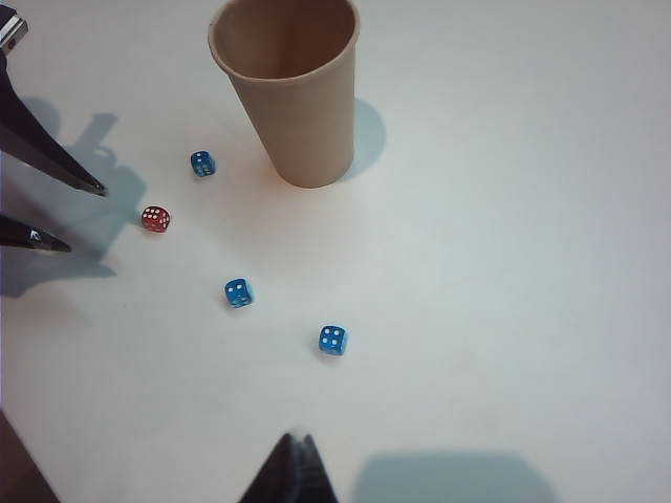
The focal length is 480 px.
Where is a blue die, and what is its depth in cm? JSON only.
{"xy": [333, 335], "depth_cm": 23.7}
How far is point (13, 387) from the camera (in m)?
0.254
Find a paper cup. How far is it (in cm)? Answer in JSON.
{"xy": [285, 51], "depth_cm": 27.4}
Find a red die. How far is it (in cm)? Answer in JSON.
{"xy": [154, 217], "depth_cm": 28.6}
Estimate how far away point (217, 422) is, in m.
0.233
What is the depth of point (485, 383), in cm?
22.9
